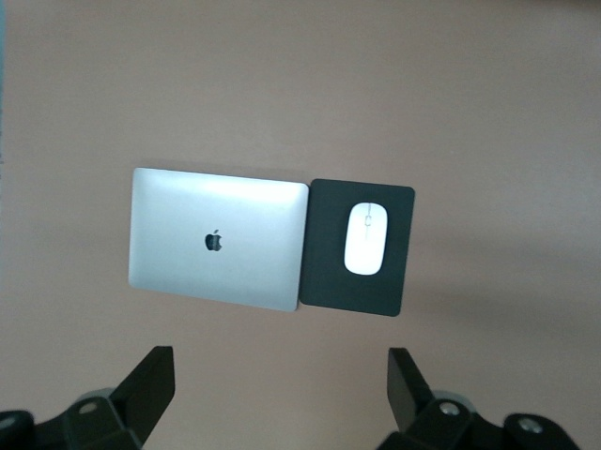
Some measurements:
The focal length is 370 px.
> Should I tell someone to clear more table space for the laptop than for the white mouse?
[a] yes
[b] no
[a]
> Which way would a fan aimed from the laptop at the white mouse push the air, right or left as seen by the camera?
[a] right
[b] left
[a]
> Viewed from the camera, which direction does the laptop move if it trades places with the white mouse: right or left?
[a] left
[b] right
[b]
